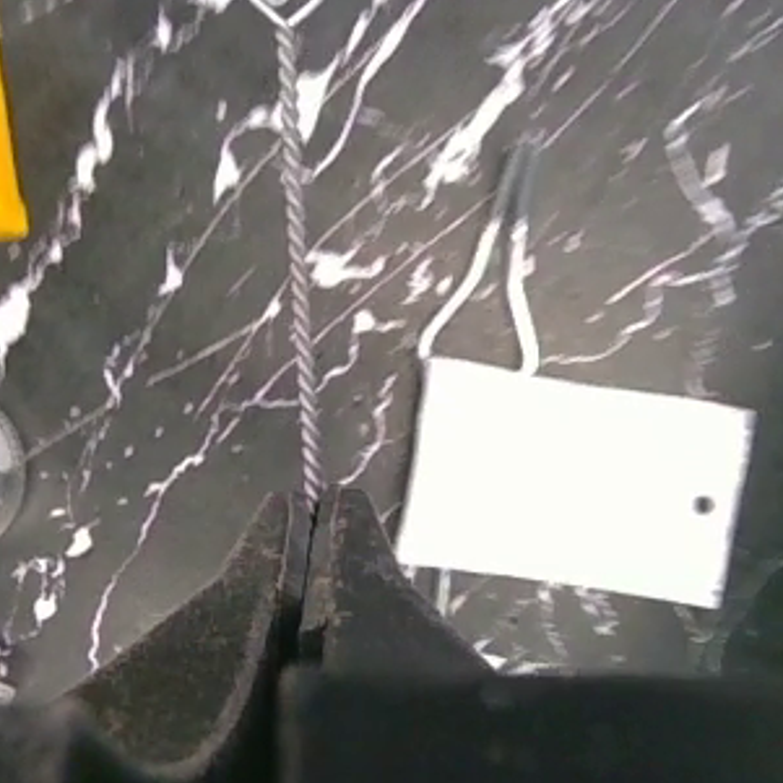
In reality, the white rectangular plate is 5.8 cm wide.
